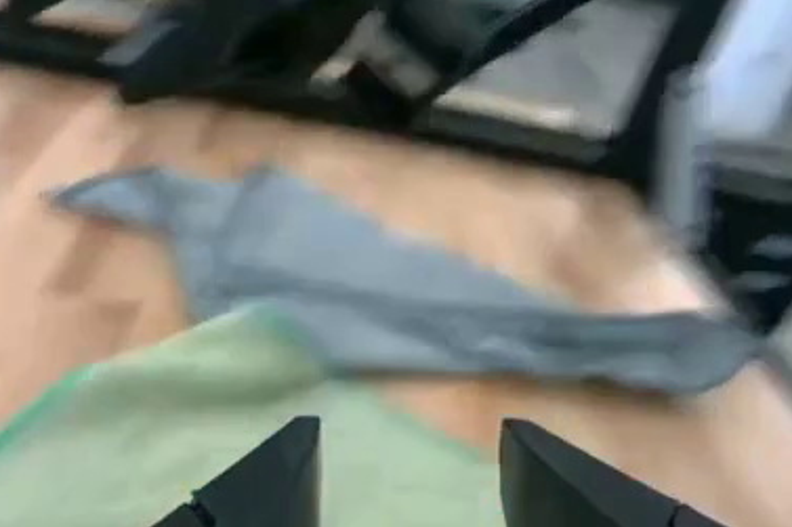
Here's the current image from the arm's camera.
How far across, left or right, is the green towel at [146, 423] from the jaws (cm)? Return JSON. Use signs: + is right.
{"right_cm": -9}
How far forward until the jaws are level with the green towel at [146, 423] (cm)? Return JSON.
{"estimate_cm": 15}
